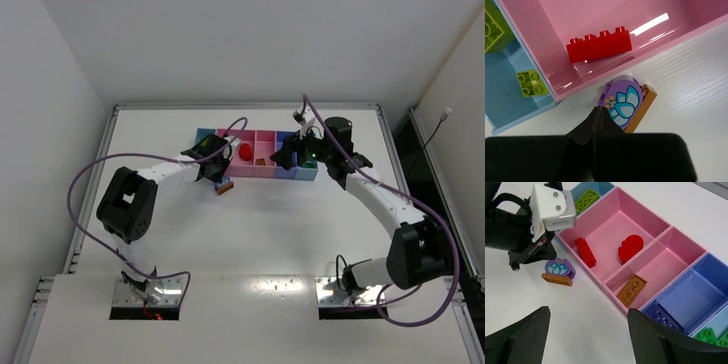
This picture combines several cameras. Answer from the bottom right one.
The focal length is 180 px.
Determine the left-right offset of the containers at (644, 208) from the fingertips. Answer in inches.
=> Right 4.3 inches
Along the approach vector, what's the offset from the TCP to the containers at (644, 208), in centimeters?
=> 26.1 centimeters
